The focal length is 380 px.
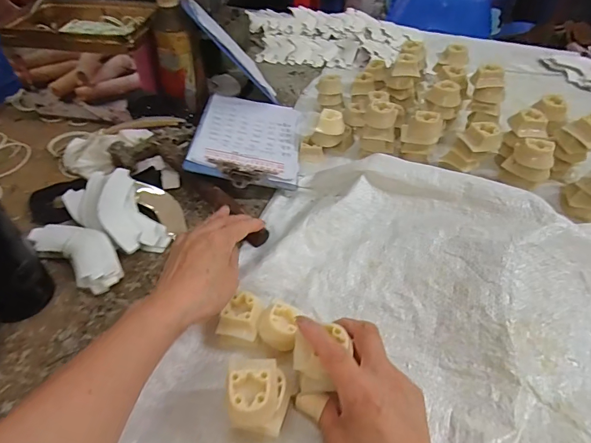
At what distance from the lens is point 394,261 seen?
0.411m

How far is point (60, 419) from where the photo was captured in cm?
19.9

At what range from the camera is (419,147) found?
0.544 metres

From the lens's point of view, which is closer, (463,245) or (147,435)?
(147,435)

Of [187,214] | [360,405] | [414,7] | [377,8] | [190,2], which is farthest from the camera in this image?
[377,8]

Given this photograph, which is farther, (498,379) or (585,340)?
(585,340)

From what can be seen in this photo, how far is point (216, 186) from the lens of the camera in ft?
1.556

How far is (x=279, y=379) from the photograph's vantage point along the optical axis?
0.292 m

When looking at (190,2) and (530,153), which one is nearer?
(530,153)

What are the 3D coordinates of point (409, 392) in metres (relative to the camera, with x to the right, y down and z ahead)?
(0.084, 0.127, 0.290)

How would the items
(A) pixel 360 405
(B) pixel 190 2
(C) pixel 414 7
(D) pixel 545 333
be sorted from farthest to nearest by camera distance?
(C) pixel 414 7 → (B) pixel 190 2 → (D) pixel 545 333 → (A) pixel 360 405

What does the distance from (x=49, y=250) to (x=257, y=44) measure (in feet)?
2.088

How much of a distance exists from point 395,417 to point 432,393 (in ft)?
0.275

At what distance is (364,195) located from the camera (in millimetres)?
452

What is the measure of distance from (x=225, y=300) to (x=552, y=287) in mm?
313

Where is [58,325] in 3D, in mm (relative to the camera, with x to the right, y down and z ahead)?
(-240, 105, 367)

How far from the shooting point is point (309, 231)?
43.0 centimetres

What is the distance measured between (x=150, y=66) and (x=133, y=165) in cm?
17.5

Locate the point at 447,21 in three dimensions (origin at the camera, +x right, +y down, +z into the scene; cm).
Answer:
(73.9, -98.0, 192.8)

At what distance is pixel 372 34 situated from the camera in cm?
86.9

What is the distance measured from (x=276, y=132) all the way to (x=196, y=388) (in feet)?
1.280

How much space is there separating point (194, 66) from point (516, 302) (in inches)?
20.97

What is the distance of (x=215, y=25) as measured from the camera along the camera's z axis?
64.0 centimetres
